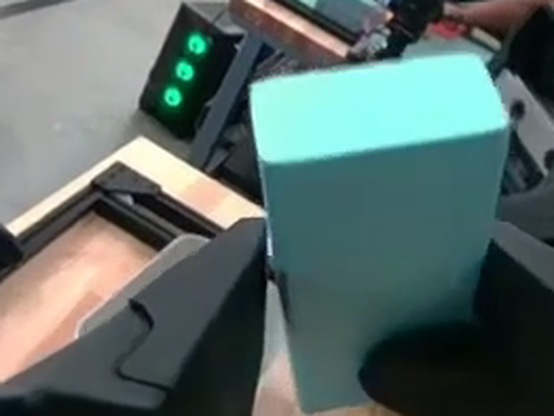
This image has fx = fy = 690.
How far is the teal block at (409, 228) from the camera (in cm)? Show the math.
Physical size ~ 3.1 cm
Edges: (267, 246), (495, 218)
Size in the image = sqrt((495 - 267)**2 + (246 - 218)**2) = 230 px
Distance = focal length * physical size / size in the image = 690 * 3.1 / 230 = 9.3 cm
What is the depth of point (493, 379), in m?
0.105
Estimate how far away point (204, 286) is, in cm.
7.9
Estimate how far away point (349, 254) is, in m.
0.094
